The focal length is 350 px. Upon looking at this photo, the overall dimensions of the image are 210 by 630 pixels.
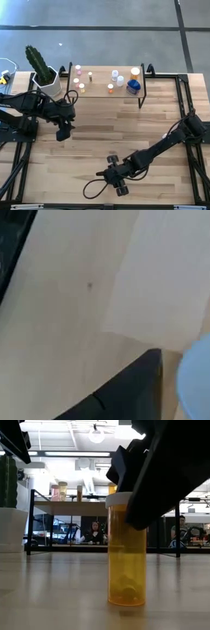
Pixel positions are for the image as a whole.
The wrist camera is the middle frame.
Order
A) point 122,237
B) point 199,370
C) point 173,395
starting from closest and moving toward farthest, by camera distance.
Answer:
point 199,370, point 173,395, point 122,237

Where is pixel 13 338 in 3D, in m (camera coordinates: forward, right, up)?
(0.176, -0.040, -0.011)

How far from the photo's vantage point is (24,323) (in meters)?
0.18

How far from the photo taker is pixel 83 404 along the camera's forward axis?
2.88 inches

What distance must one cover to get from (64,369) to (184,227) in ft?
0.27

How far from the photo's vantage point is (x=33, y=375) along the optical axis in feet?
0.56

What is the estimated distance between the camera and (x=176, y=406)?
14.5 cm

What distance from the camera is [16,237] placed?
184 mm

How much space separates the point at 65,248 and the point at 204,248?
66 mm

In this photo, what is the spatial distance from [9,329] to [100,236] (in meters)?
0.06

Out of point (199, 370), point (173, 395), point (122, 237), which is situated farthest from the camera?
point (122, 237)

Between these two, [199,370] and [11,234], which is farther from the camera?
[11,234]

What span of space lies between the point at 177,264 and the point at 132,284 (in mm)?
22

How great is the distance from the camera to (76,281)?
6.73 inches

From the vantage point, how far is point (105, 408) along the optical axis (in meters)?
0.07

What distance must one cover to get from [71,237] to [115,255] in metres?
0.03

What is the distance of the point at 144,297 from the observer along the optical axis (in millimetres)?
158

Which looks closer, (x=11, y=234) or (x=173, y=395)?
(x=173, y=395)

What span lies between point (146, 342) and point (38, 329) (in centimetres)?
5.1

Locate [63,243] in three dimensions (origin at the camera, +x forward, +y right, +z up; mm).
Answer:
(177, -19, 35)

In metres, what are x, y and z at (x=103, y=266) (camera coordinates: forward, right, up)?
(0.168, 0.000, 0.023)

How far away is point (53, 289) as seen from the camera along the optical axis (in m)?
0.17

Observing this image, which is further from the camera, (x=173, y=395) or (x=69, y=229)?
(x=69, y=229)
